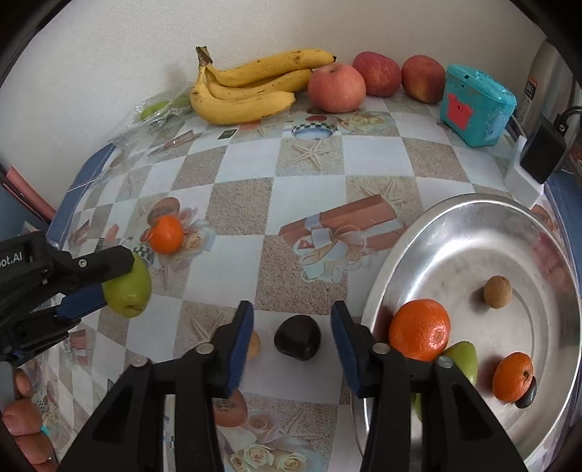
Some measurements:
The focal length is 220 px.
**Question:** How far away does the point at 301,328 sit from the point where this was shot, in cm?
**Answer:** Roughly 12.5 cm from the viewpoint.

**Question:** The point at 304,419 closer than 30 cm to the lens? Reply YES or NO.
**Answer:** YES

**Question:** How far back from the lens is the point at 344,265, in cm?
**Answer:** The point at 344,265 sits about 15.7 cm away.

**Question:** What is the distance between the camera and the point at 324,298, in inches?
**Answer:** Estimated at 5.9 in.

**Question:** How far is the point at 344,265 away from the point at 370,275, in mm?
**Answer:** That's roughly 20 mm.

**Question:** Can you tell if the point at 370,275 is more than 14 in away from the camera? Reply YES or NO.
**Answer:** NO

